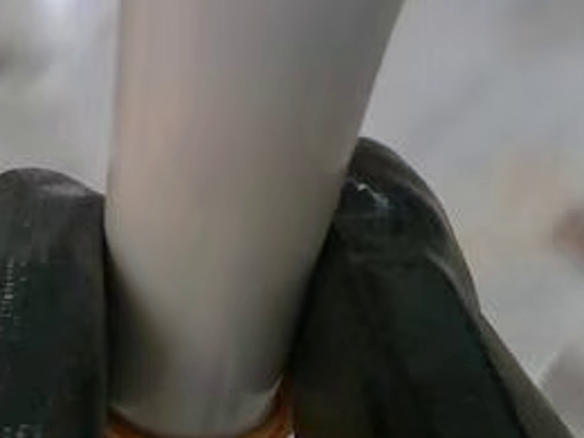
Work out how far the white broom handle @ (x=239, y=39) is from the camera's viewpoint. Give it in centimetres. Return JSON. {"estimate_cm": 6.3}
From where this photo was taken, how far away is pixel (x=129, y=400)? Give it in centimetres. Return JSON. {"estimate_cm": 9.0}
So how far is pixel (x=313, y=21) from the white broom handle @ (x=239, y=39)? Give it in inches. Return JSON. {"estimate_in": 0.2}
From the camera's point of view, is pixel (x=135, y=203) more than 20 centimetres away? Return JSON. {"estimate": false}
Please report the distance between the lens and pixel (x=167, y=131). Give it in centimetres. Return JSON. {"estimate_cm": 6.9}
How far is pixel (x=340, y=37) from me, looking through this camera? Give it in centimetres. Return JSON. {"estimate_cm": 6.5}
